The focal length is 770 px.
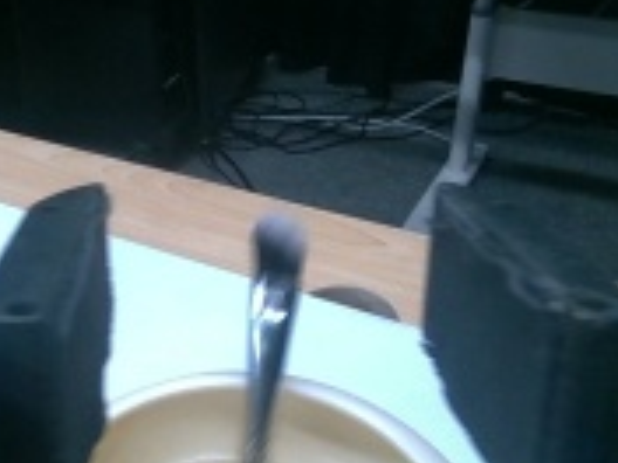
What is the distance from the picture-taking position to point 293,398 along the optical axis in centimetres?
16.9

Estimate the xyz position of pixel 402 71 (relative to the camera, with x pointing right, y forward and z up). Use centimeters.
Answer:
(24.5, 210.0, 43.3)

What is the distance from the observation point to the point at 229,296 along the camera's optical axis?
0.35 meters

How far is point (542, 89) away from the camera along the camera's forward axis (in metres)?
1.97

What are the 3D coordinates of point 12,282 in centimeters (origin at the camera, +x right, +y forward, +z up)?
(-2.9, 7.3, -0.5)

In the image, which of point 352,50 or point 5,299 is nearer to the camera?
point 5,299

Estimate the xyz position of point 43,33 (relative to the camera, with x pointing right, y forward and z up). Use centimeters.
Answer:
(-51.7, 142.2, 38.8)

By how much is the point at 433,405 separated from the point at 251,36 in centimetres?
173.0

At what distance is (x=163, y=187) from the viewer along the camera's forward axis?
0.46 metres

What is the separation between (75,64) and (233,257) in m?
1.23

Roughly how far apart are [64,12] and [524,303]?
4.939 feet

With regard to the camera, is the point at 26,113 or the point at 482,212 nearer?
the point at 482,212

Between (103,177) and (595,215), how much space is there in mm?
1382

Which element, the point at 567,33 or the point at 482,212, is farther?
the point at 567,33

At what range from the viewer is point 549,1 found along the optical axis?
1.71 meters

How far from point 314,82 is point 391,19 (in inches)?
12.01

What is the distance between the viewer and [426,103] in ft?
6.73

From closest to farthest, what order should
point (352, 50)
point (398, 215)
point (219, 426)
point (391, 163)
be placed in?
point (219, 426) < point (398, 215) < point (391, 163) < point (352, 50)

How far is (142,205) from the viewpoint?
0.45 metres

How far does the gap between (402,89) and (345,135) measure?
29.5cm

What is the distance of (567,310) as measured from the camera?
7.3 centimetres

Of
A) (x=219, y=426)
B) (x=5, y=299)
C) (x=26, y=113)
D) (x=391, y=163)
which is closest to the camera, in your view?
(x=5, y=299)

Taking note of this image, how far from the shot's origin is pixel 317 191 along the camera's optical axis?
170.9cm
